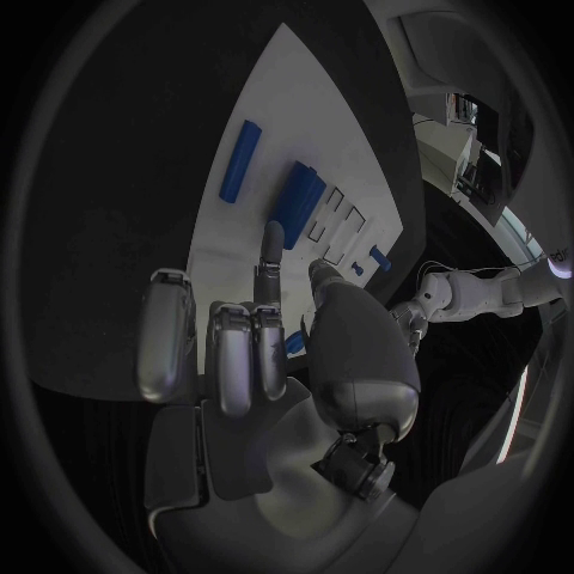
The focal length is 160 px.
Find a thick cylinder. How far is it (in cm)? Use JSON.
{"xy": [299, 190], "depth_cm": 12.0}
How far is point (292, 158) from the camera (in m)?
0.127
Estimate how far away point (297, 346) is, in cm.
32.8
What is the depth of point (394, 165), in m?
0.187
